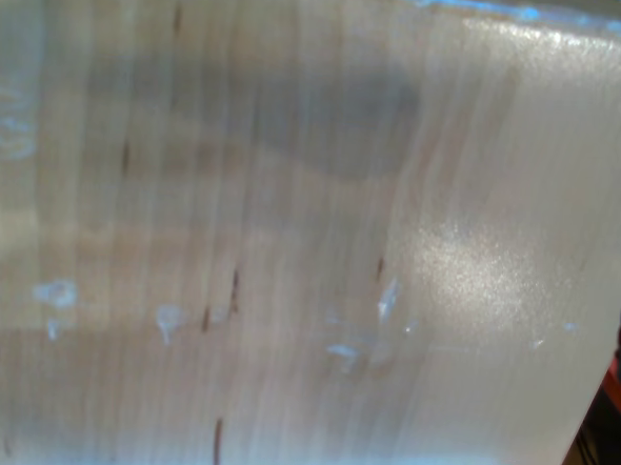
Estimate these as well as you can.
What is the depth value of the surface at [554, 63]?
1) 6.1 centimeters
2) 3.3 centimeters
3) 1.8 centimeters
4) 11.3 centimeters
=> 4) 11.3 centimeters
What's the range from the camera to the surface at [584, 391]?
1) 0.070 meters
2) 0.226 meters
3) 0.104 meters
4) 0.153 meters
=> 4) 0.153 meters
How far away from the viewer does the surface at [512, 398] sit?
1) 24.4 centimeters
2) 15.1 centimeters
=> 2) 15.1 centimeters
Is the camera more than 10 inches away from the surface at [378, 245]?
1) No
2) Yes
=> 1) No
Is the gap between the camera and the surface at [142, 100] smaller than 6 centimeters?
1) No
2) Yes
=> 1) No
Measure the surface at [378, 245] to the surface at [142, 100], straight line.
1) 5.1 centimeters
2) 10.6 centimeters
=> 1) 5.1 centimeters
